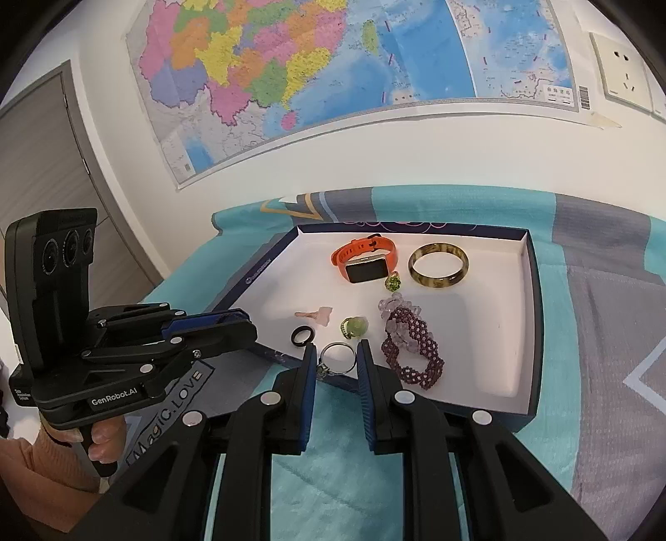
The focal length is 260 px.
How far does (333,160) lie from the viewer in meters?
0.356

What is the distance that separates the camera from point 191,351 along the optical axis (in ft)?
0.389

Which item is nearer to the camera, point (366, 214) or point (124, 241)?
point (366, 214)

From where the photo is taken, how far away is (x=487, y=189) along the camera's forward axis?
0.849 ft

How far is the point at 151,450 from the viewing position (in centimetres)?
4.7

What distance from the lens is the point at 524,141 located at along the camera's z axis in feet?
0.653

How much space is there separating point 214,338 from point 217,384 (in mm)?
119

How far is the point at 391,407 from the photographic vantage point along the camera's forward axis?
76 millimetres

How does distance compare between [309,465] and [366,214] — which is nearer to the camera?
[309,465]

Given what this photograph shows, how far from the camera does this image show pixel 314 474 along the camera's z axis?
0.134 metres

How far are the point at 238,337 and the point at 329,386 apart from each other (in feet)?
0.271

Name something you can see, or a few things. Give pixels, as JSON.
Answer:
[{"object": "silver ring", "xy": [338, 360]}, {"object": "teal-and-grey cloth", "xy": [603, 316]}]

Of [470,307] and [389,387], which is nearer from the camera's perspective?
[389,387]

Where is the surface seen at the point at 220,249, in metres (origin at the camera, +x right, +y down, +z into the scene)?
(-0.234, -0.078, 0.481)

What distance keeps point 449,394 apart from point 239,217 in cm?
52.5

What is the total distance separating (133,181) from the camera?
0.786 metres

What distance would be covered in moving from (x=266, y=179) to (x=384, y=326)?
381mm

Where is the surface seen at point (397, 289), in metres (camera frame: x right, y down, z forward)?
(0.059, 0.002, 0.238)
